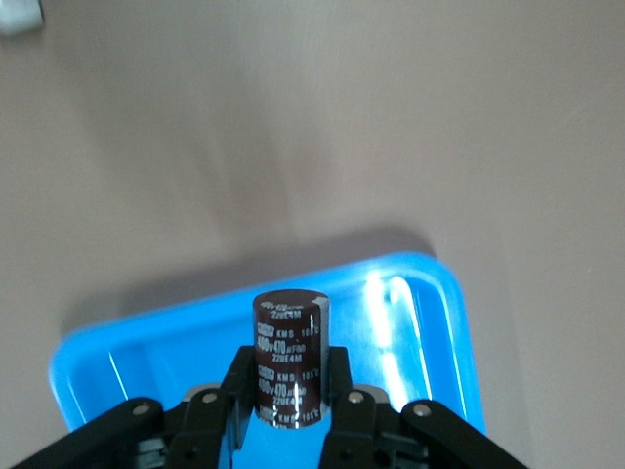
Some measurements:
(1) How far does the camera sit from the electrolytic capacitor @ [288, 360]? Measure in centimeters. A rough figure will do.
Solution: 14 centimeters
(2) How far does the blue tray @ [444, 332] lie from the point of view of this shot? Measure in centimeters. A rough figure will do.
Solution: 24 centimeters
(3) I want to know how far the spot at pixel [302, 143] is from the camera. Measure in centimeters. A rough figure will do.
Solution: 24 centimeters
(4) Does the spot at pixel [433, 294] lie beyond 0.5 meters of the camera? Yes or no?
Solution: no
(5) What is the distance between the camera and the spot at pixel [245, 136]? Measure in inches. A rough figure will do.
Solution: 9 inches
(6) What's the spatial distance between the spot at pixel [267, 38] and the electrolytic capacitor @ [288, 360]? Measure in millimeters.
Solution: 186 millimeters
